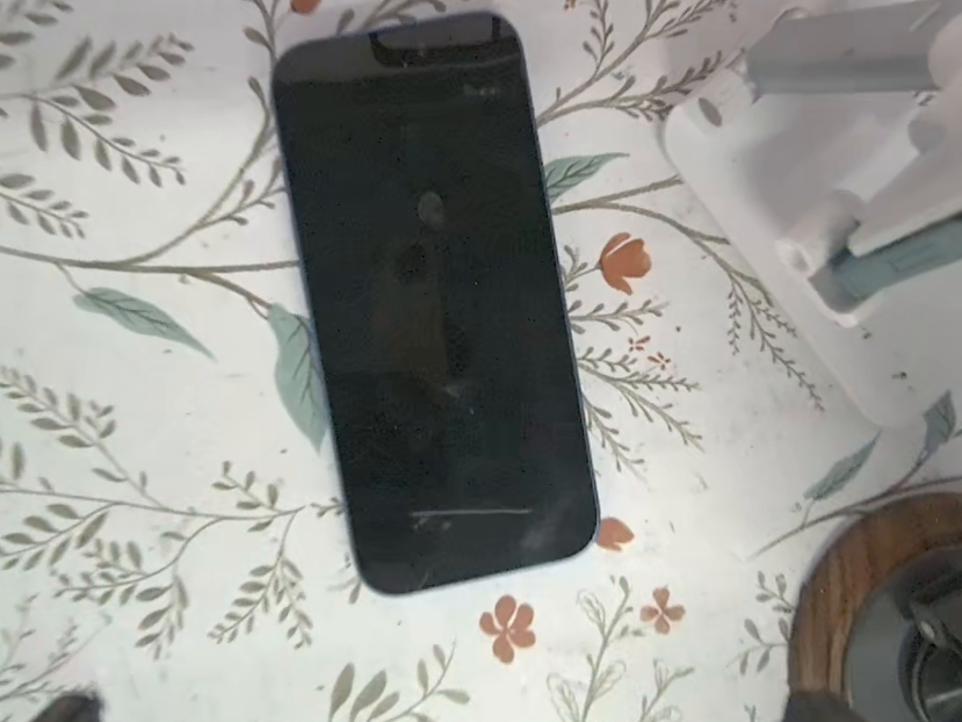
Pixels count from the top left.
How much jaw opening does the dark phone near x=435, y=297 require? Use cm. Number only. 7.1
